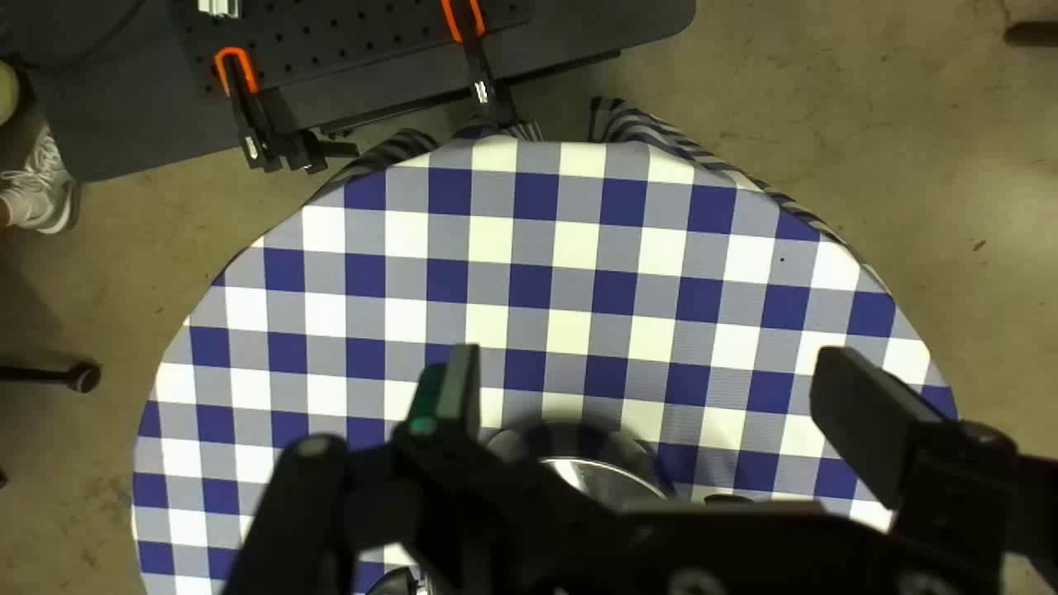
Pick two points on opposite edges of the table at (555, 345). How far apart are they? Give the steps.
True span: about 75.7 cm
Endpoints: (153, 386), (901, 310)
Span in pixels = sqrt((901 - 153)^2 + (386 - 310)^2) = 752 px
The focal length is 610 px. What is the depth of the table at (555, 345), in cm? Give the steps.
Distance from the camera = focal length * true span / span in pixels = 610 * 75.7 / 752 = 61.4 cm
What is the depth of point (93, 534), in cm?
160.7
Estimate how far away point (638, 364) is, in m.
0.600
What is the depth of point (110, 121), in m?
0.565
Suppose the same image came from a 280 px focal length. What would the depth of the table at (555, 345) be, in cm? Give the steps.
Distance from the camera = focal length * true span / span in pixels = 280 * 75.7 / 752 = 28.2 cm
